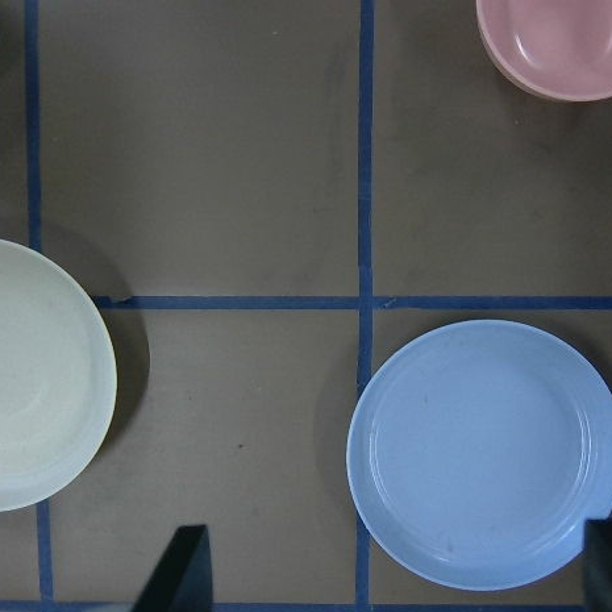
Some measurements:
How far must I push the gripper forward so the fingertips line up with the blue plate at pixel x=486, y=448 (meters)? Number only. 0.300
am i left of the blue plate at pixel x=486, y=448 Yes.
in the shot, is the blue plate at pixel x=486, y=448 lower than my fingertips No.
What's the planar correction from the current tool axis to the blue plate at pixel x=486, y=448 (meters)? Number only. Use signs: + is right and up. 0.093, -0.071
